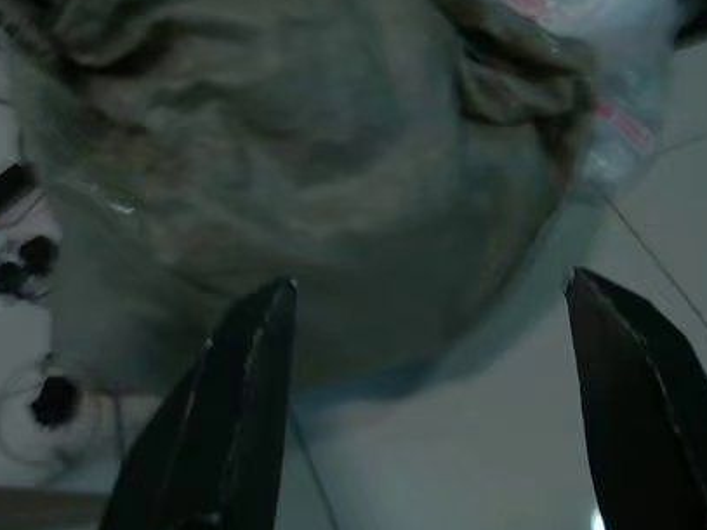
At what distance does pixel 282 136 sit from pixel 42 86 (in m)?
0.198

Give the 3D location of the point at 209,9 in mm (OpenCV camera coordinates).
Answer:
(-121, -215, 587)

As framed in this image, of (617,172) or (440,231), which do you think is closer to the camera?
(440,231)

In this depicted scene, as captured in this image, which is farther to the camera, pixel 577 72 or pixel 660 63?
pixel 660 63

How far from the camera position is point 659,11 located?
906 mm

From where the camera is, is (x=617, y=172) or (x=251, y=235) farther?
(x=617, y=172)

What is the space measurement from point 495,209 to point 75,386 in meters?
0.555

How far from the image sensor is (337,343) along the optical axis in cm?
69.0

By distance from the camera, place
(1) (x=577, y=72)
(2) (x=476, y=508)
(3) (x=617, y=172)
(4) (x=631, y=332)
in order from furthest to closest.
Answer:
(3) (x=617, y=172), (2) (x=476, y=508), (1) (x=577, y=72), (4) (x=631, y=332)

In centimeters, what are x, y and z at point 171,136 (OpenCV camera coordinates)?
(-15.2, -10.7, 59.0)

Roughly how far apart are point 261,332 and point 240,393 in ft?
0.042

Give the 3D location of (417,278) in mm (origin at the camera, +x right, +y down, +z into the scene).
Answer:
(60, 13, 662)

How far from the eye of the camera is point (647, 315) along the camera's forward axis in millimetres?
98

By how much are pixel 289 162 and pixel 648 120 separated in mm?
650

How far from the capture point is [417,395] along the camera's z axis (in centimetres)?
89.4

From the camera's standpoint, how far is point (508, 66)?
71.3 centimetres

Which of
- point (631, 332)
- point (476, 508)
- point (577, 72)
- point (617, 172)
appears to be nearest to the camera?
point (631, 332)

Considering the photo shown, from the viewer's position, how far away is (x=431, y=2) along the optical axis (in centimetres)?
65.0

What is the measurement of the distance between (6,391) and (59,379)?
2.89 inches

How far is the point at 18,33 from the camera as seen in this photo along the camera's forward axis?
1.898 feet

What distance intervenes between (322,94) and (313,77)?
1.6cm

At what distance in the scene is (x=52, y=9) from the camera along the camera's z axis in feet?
1.926

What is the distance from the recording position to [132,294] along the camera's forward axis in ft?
2.147
